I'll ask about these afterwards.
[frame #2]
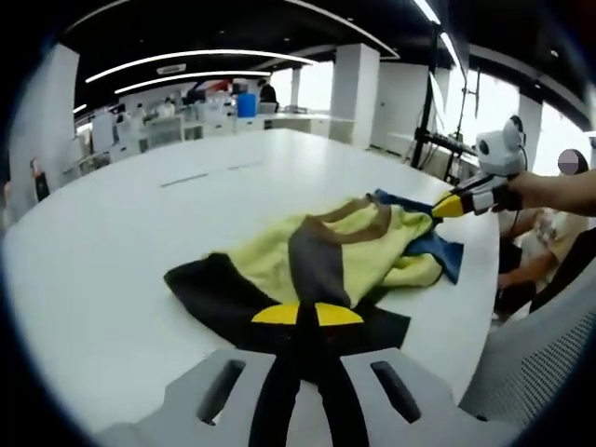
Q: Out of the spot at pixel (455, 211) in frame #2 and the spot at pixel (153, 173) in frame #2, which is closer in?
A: spot at pixel (455, 211) in frame #2
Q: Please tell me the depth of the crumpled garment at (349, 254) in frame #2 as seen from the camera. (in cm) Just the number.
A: 18.6
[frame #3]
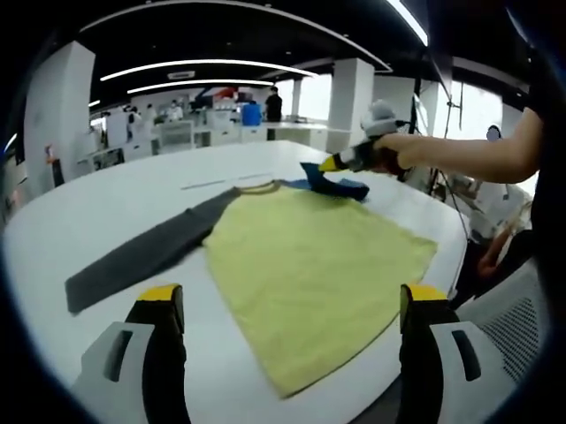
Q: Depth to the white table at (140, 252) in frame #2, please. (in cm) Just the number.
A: 18.7
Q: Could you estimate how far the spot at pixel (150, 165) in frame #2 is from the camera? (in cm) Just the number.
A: 49.9
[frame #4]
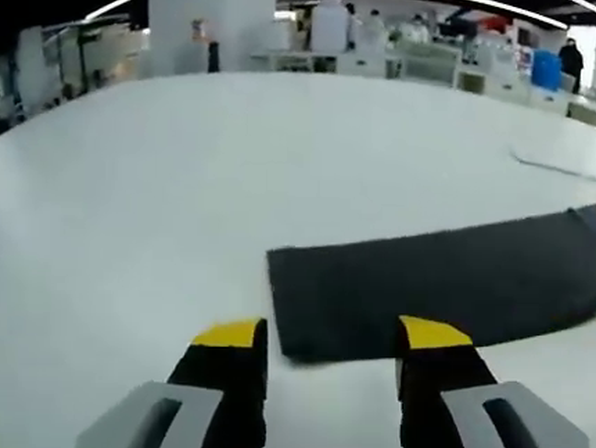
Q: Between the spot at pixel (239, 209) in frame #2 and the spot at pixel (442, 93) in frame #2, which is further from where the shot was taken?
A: spot at pixel (442, 93) in frame #2
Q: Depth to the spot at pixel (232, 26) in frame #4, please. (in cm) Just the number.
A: 214.7
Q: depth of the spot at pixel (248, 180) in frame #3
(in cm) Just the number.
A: 53.1
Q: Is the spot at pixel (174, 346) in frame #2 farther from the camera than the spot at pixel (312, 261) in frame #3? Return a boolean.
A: False
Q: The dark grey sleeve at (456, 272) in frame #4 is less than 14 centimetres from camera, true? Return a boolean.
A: False
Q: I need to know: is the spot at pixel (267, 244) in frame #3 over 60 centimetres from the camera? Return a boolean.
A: False
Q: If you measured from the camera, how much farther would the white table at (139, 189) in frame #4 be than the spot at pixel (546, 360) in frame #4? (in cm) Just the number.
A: 17.8
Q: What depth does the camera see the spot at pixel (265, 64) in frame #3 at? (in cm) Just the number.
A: 431.5
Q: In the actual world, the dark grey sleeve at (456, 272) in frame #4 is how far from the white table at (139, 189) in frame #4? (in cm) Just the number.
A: 31.3
